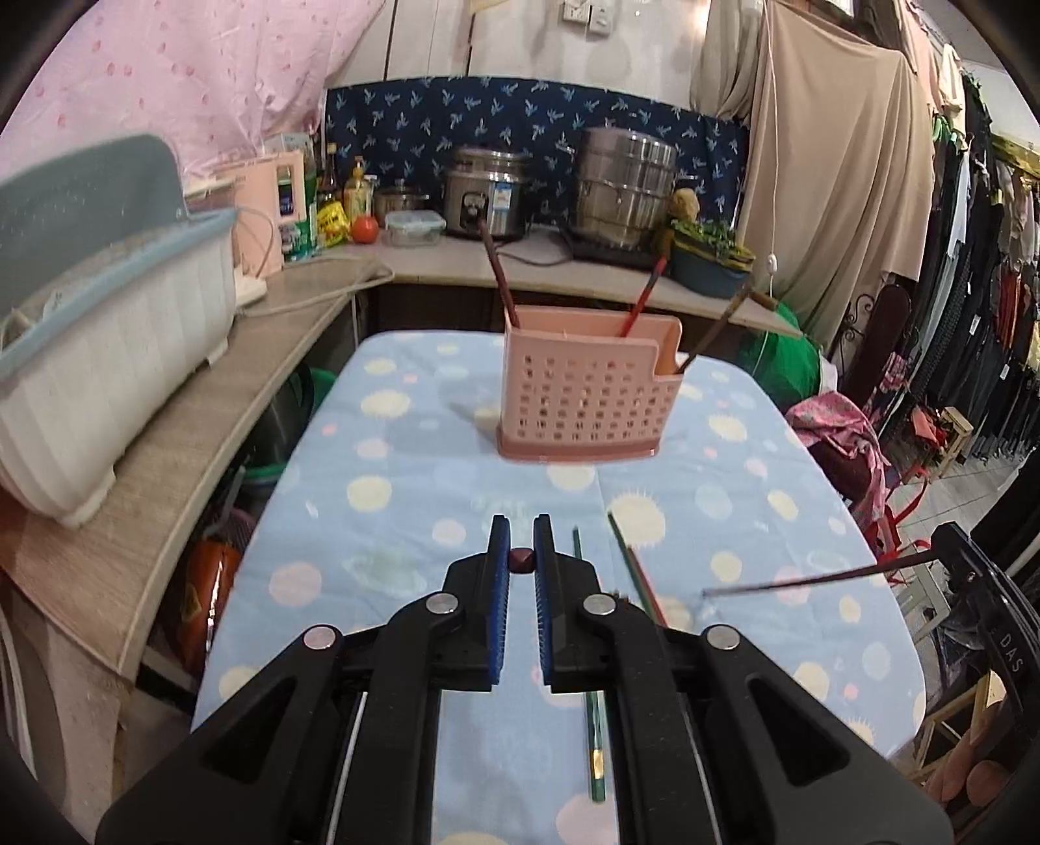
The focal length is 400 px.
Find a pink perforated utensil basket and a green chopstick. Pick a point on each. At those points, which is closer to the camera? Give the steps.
Pink perforated utensil basket: pixel (583, 391), depth ≈ 37.6 cm
Green chopstick: pixel (593, 726), depth ≈ 21.1 cm
Compare the depths: 21.1 < 37.6
Closer to the camera: green chopstick
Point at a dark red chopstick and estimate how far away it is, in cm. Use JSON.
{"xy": [658, 268], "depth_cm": 37.7}
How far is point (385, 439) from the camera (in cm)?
42.3
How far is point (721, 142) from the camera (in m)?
0.991
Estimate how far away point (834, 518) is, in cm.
37.9
